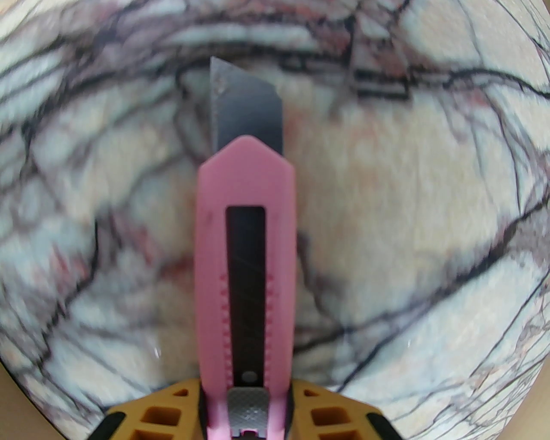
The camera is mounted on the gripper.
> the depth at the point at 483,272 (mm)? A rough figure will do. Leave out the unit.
85
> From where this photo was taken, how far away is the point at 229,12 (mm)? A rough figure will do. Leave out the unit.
67
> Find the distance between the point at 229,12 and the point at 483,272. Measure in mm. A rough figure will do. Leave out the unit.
132
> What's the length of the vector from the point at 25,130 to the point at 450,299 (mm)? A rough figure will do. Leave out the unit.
170
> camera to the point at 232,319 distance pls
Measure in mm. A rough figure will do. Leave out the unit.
75
